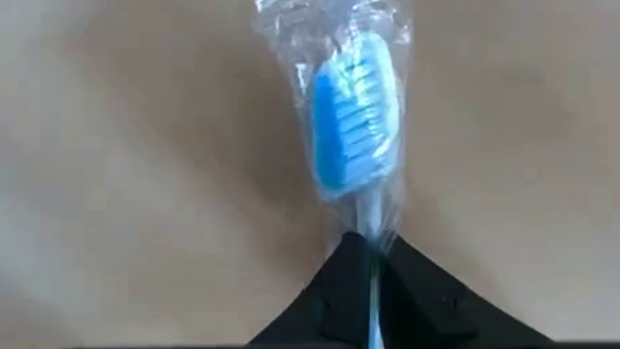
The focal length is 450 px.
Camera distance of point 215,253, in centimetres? Maybe 9.7 cm.
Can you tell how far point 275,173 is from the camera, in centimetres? 8.5 cm, roughly.
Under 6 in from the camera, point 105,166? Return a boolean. true
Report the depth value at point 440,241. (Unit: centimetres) Point 440,241 sits about 8.7 cm away.
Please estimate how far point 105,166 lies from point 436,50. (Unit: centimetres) roughly 6.7 cm
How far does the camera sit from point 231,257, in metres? Point 231,257 sits about 0.096 m away.
